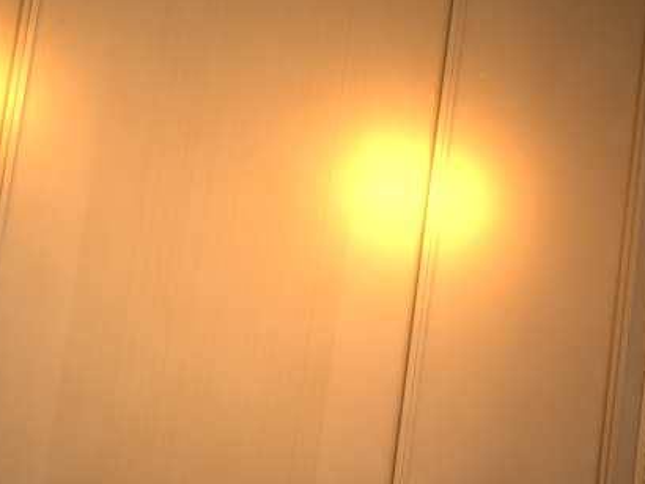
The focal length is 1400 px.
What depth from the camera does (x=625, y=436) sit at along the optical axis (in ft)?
14.6

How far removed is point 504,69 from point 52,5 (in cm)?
148

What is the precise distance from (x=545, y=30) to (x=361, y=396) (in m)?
1.35

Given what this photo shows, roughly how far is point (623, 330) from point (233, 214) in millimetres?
1304

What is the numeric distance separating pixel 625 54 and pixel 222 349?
1661 mm

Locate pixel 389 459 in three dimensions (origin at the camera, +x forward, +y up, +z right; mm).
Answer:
(4321, -678, 207)

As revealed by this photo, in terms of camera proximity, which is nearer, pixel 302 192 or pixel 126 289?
pixel 126 289

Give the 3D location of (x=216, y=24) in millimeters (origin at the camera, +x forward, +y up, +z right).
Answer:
(4281, 663, -325)

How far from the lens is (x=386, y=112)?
4461 mm

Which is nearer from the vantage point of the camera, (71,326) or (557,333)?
(71,326)

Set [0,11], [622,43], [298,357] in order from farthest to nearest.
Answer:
[622,43], [298,357], [0,11]

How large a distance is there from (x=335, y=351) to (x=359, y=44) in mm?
977

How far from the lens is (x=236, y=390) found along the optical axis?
4187 mm

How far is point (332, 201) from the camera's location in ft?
14.3

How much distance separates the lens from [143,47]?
415 cm

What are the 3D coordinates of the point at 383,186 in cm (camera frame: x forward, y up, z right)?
(443, 17, 19)

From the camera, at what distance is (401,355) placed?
4376 mm

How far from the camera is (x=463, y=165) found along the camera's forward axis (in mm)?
4510

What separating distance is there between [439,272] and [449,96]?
57 centimetres

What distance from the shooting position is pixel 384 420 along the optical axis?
4335mm

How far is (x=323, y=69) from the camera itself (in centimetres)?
441

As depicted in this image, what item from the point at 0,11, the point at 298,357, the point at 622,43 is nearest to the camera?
the point at 0,11

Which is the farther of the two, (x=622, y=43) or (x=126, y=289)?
(x=622, y=43)
